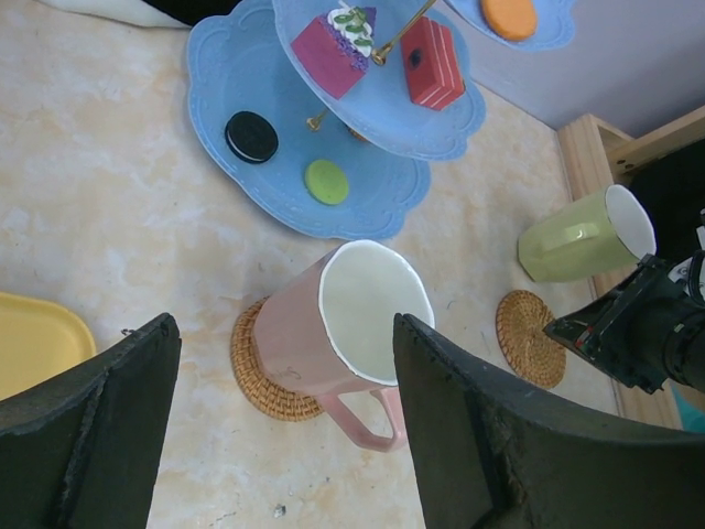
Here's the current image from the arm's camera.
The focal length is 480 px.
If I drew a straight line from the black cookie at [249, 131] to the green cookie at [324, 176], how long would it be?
Roughly 79 millimeters in a straight line.
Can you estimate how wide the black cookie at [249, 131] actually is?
Approximately 46 millimeters.
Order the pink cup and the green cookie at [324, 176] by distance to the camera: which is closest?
The pink cup, I think.
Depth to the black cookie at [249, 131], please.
It's 404 millimeters away.
